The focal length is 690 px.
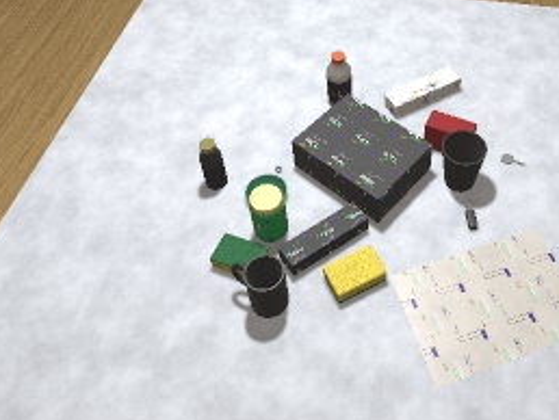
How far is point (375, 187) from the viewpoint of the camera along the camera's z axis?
127.3 cm

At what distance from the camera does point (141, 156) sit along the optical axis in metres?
1.476

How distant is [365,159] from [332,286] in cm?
25.1

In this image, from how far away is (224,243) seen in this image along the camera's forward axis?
1302 millimetres

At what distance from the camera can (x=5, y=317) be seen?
1300mm

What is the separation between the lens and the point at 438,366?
3.790 ft

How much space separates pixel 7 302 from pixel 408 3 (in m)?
1.108

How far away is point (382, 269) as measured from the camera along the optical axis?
123.1 centimetres

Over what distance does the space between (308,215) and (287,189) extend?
0.224 feet

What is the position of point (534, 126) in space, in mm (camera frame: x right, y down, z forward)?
(547, -173, 1413)

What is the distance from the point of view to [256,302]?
1.200m

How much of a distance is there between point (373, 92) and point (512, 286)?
54.1cm

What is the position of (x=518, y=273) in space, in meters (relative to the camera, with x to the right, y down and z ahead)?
(0.432, 0.117, 1.228)

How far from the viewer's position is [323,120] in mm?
1380

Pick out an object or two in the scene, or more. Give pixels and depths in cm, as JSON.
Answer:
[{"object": "box", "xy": [421, 92], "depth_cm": 145.0}, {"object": "mug", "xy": [263, 278], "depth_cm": 125.6}, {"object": "sponge", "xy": [354, 273], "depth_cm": 123.3}]
